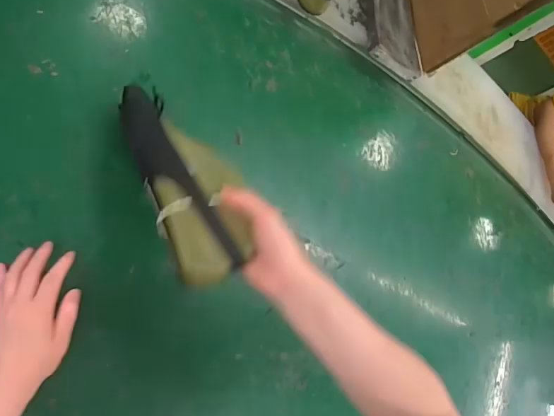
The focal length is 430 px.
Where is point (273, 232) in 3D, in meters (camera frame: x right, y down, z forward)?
(-0.003, 0.024, 0.431)

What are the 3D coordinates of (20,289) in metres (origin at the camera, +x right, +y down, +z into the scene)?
(-0.260, 0.086, 0.383)

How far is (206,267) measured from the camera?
16.54 inches

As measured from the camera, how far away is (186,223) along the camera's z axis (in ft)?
1.397

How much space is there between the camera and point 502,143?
3.362 feet

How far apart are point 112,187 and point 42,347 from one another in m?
0.223

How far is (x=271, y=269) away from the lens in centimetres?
42.5

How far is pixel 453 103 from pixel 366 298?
509 mm

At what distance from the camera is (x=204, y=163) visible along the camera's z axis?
0.445 m

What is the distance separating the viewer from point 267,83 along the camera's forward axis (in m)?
0.688

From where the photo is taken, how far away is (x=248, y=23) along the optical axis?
709 mm

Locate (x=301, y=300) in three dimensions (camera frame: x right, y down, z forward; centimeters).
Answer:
(2.6, 8.8, 41.5)

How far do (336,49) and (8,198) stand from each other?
0.645 m

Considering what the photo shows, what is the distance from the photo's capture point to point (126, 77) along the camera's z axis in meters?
0.558

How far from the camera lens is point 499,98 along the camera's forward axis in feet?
3.441
